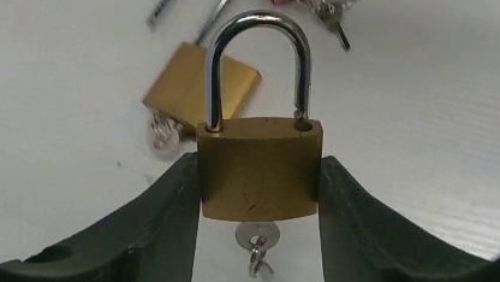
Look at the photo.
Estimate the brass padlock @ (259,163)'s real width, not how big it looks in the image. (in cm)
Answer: 2.9
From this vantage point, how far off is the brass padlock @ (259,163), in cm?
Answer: 13.5
